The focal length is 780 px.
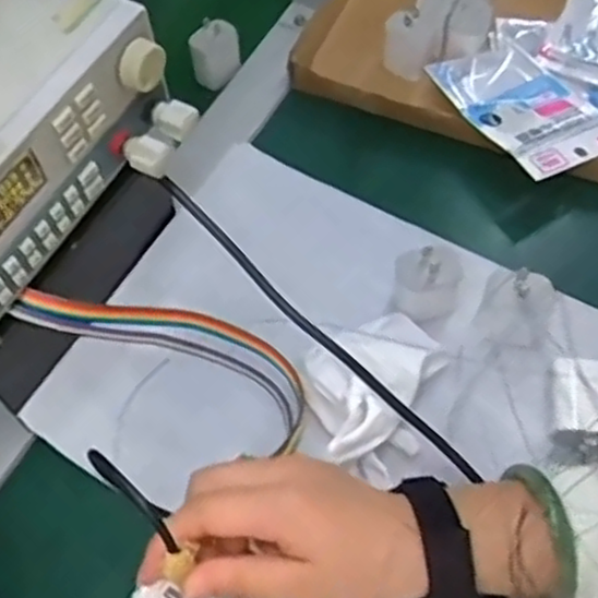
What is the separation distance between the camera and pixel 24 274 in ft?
1.43

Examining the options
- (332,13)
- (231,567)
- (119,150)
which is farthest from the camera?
(332,13)

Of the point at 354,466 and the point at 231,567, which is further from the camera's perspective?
the point at 354,466

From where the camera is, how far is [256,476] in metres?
0.40

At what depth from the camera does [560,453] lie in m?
0.50

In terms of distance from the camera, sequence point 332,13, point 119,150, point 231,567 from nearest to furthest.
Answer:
point 231,567
point 119,150
point 332,13

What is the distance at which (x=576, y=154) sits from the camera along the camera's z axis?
22.50 inches

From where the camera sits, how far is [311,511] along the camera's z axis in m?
0.39

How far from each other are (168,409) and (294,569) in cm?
15.3

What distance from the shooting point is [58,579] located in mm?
485

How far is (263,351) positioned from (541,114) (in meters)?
0.29

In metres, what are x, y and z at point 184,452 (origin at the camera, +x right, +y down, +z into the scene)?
(-0.072, 0.093, 0.508)

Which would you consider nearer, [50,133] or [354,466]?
[50,133]

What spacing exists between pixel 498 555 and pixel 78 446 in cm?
25.5

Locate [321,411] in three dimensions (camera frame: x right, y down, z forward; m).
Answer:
(0.014, 0.069, 0.513)

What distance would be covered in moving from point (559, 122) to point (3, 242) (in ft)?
1.35

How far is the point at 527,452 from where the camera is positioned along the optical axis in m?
0.52

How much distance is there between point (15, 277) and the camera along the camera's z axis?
1.413 feet

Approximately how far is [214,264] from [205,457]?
0.14m

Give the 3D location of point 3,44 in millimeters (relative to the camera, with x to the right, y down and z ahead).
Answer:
(-161, -138, 405)

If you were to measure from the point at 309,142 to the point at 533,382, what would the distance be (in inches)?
11.79

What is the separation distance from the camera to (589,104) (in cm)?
61.5

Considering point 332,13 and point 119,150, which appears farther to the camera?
point 332,13
